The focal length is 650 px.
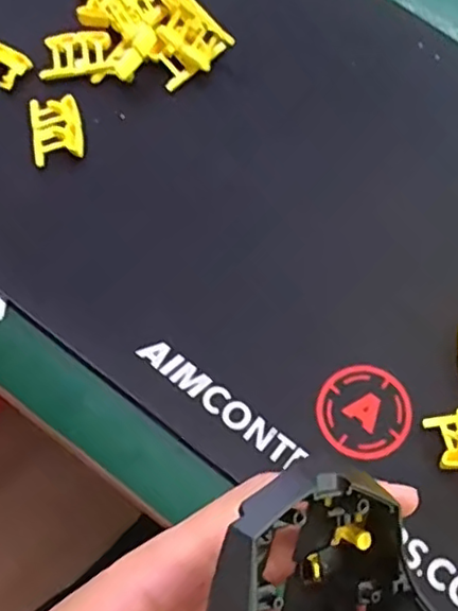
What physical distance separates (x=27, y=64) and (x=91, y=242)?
0.11 meters

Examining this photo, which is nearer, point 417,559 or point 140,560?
point 140,560

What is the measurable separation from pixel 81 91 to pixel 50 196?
0.07m

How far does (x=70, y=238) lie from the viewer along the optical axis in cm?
40.8

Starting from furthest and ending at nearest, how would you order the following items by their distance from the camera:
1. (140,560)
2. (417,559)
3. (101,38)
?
(101,38) → (417,559) → (140,560)

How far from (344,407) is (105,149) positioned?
0.683 ft

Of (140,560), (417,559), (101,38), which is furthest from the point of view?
(101,38)

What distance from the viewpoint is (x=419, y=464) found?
0.30m

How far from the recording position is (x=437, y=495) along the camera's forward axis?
0.30 metres

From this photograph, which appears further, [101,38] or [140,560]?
[101,38]

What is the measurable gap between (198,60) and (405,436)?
0.25 metres

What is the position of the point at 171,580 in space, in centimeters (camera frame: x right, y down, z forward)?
(-1.7, 8.0, 18.5)

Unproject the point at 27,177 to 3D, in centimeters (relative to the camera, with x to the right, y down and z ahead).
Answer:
(-11.1, -7.0, 38.6)

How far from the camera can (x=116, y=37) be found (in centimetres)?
41.8

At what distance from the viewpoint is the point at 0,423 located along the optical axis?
3.625 feet

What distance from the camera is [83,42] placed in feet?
1.35

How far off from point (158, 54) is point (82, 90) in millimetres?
50

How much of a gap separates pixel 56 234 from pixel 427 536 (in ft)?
0.89

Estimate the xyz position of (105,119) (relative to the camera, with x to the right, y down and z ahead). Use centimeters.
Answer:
(-7.0, -10.7, 40.2)

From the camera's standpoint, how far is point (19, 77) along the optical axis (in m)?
0.41

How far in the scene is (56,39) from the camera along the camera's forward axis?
1.349 feet

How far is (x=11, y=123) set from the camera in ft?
1.31
